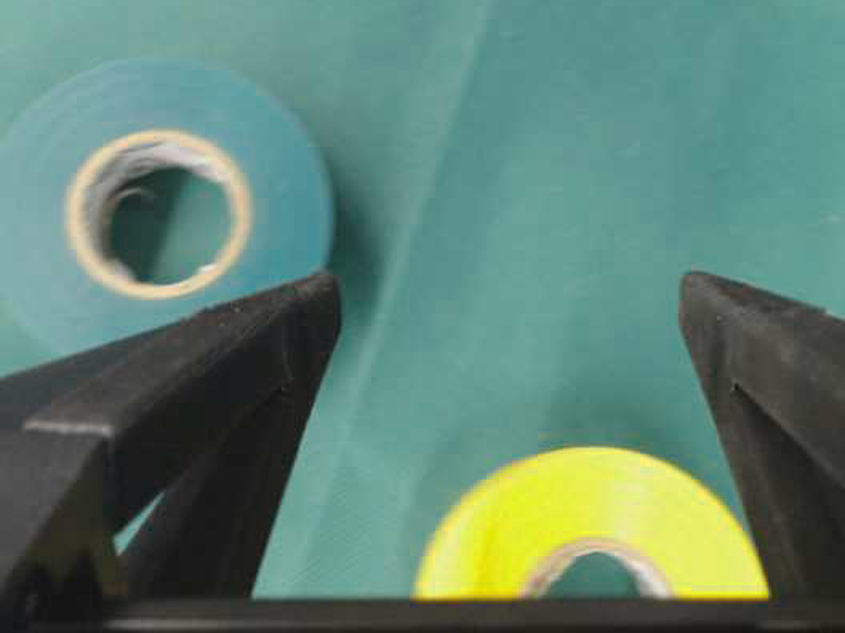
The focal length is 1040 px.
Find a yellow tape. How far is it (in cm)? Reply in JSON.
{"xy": [549, 509], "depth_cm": 21.7}
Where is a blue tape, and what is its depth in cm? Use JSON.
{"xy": [72, 312], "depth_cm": 21.2}
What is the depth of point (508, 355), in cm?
23.9
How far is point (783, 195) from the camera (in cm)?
25.8
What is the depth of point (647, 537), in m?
0.219
